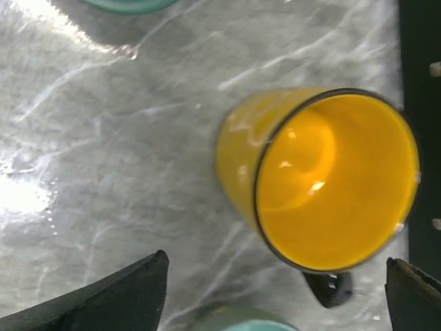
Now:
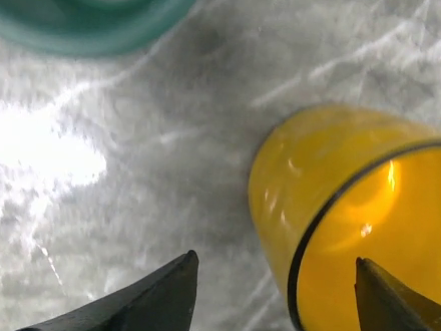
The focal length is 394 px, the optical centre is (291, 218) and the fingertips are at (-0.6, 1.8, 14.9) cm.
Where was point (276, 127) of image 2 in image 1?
[236, 106]
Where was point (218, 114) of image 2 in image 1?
[192, 94]
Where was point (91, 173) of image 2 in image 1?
[87, 135]
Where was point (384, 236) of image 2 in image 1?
[329, 190]
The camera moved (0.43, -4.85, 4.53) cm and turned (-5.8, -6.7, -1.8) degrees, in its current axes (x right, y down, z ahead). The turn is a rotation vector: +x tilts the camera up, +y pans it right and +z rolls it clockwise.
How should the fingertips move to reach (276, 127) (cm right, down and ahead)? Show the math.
Match in image 1: (236, 106)
Lens distortion: small
With the camera's turn undone = (236, 106) rotated by (5.8, 6.7, 1.8) degrees = (286, 62)
Disparity in y = 62 - 127 = -65 px
Pixels from centre = 62 - 218 = -156 px
Depth = (focal length * move down - pixels from centre * move ahead) / disparity = (394 * (-4.85) - (-156) * 4.53) / (-65) = (-1910.9 - (-706.68)) / (-65) = -1204.22 / (-65) = 18.5 cm
Right of the camera = (x - centre x) * depth / focal length = (276 - 291) * 18.5 / 394 = -0.7 cm
Down from the camera = (y - centre y) * depth / focal length = (127 - 218) * 18.5 / 394 = -4.3 cm
From the fingertips = (right, down, depth) - fingertips = (-0.7, -4.3, 18.5) - (-0.6, 1.8, 14.9) = (-0.1, -6.1, 3.6) cm
Between the fingers? no
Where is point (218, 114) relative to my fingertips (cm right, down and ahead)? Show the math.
Match in image 1: (192, 94)
Lens distortion: small
With the camera's turn undone = (192, 94) rotated by (5.8, 6.7, 1.8) degrees = (242, 49)
Disparity in y = 49 - 114 = -65 px
Pixels from centre = 49 - 218 = -169 px
Depth = (focal length * move down - pixels from centre * move ahead) / disparity = (394 * (-4.85) - (-169) * 4.53) / (-65) = (-1910.9 - (-765.57)) / (-65) = -1145.33 / (-65) = 17.6 cm
Right of the camera = (x - centre x) * depth / focal length = (218 - 291) * 17.6 / 394 = -3.3 cm
Down from the camera = (y - centre y) * depth / focal length = (114 - 218) * 17.6 / 394 = -4.6 cm
From the fingertips = (right, down, depth) - fingertips = (-3.3, -4.6, 17.6) - (-0.6, 1.8, 14.9) = (-2.7, -6.4, 2.7) cm
Between the fingers? no
